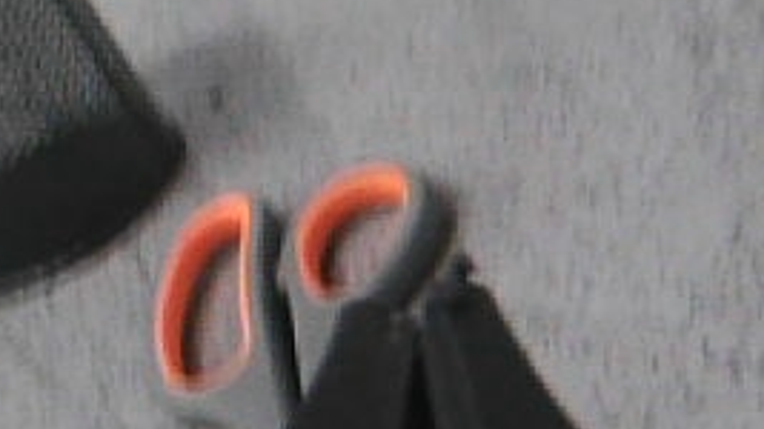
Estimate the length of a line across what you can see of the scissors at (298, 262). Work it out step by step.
Physical size ~ 7.7 cm
Edge pixels: (166, 389), (400, 166)
Apparent size = sqrt((400 - 166)**2 + (389 - 166)**2) = 323 px
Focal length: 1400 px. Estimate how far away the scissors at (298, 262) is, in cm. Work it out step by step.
Depth = focal length * physical size / apparent size = 1400 * 7.7 / 323 = 33.4 cm
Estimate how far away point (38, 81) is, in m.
0.39
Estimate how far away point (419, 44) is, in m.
0.42
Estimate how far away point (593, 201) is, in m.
0.33
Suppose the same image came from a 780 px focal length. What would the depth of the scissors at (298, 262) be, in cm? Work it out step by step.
Depth = focal length * physical size / apparent size = 780 * 7.7 / 323 = 18.6 cm
